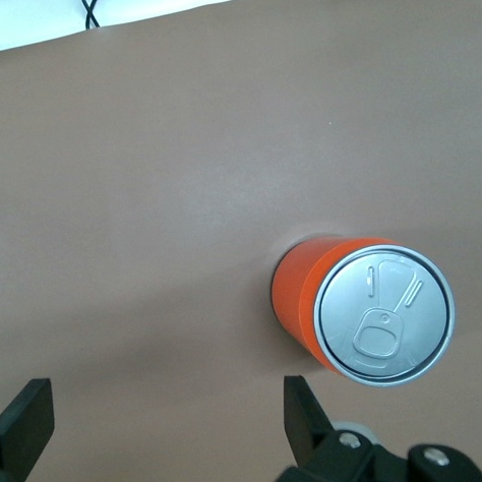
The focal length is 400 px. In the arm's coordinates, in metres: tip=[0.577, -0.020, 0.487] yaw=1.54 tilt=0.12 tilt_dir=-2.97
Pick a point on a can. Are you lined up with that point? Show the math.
Can: pixel (367, 303)
Where the gripper would land: (193, 276)
Error right in the image ~ 0.207 m
Error up in the image ~ -0.017 m
Image right, in the arm's axes = (cos(yaw), sin(yaw)) = (cos(1.54), sin(1.54)) = (0.031, 1.000)
Image up, in the arm's axes = (-sin(yaw), cos(yaw)) = (-1.000, 0.031)
Move = error right * image right + error up * image up = 0.207 * (0.031, 1.000) + (-0.017) * (-1.000, 0.031) = (0.023, 0.206) m
New position = tip + move = (0.577, -0.020) + (0.023, 0.206) = (0.600, 0.186) m
Distance to move = sqrt(0.023**2 + 0.206**2) = 0.207 m
Lined up (within 0.02 m)? 0.207 >= 0.02, so no
